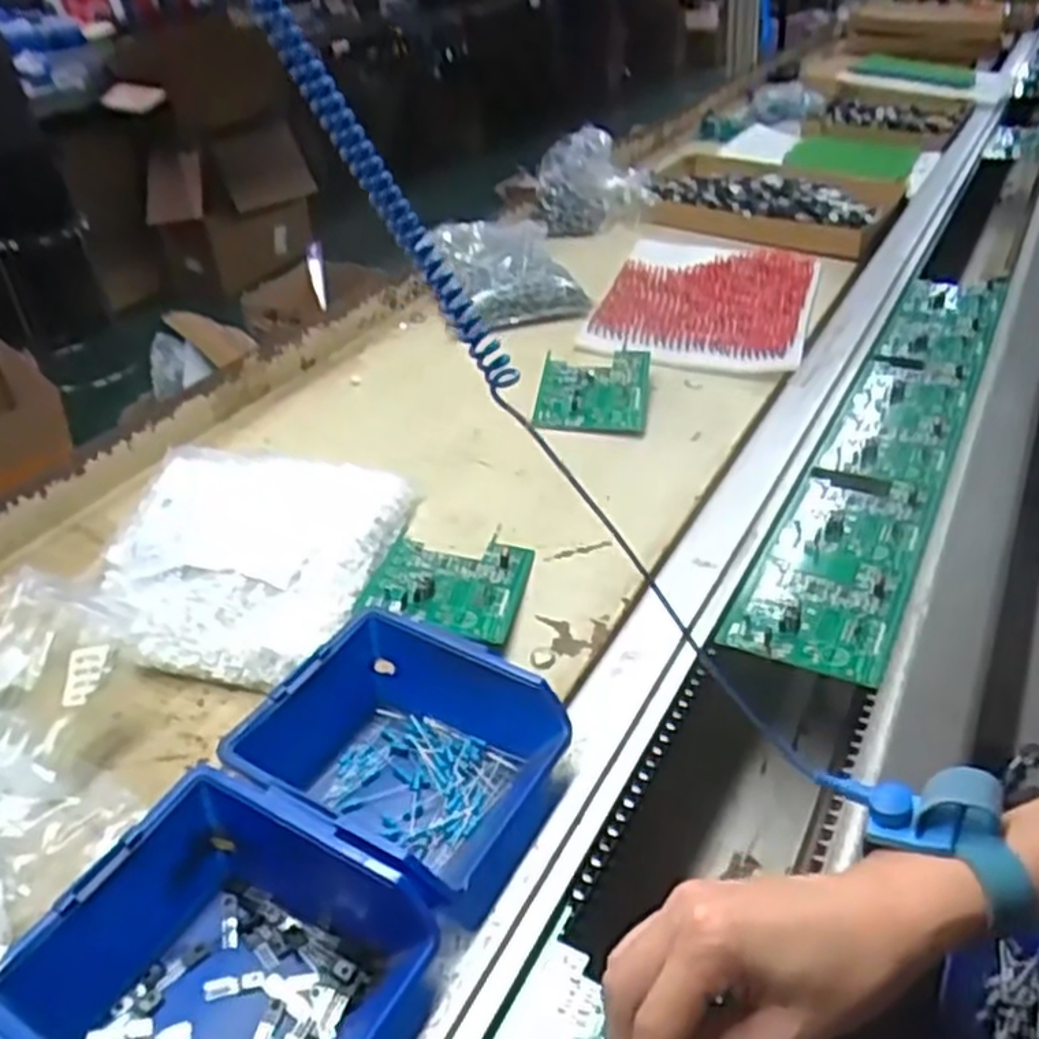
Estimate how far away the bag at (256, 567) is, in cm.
59.7
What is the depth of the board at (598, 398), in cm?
80.3
